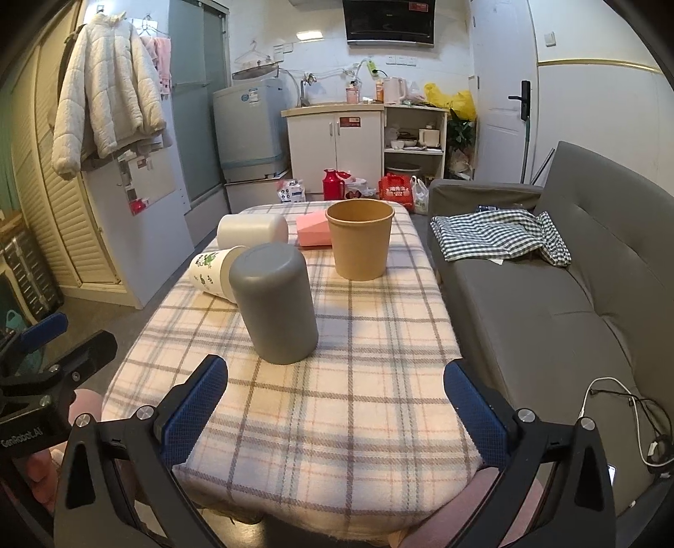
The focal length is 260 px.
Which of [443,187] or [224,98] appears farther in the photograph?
[224,98]

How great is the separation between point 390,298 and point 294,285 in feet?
0.490

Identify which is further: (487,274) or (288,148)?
(288,148)

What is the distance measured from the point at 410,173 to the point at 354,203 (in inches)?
67.63

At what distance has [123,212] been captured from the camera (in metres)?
0.924

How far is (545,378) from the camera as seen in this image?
1.276 ft

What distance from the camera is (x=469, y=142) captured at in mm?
1694

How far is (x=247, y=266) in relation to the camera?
20.6 centimetres

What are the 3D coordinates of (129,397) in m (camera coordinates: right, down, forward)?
(-0.232, 0.127, 0.199)

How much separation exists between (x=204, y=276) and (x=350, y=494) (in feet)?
0.947

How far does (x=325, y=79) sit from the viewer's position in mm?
1728

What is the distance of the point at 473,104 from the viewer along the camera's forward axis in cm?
147.1

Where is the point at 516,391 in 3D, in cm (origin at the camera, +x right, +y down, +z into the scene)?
(35.2, 21.3, 38.8)

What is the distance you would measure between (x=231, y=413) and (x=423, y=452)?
0.169 metres

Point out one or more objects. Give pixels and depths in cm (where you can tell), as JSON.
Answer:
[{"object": "checked cloth", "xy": [501, 234], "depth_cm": 77.9}, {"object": "grey sofa", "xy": [569, 304]}, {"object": "brown paper cup", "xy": [360, 238], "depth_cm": 30.7}, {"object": "pink cup", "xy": [314, 230], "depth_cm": 39.9}, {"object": "white cable", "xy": [637, 422]}, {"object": "plain white cup", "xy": [253, 230], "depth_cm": 37.3}]

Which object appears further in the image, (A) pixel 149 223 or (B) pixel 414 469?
(A) pixel 149 223

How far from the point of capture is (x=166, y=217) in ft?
4.189

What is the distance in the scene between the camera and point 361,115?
1.590m
